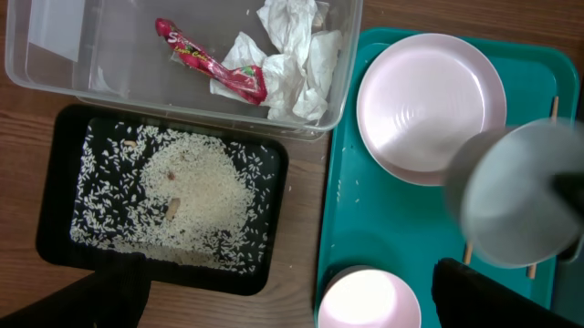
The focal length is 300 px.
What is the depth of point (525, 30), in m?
0.39
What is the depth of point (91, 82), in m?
0.37
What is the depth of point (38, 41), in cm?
30.0
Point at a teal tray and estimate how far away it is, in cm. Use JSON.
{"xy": [392, 232], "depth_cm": 38.4}
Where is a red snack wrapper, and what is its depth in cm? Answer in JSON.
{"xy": [242, 78], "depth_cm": 34.3}
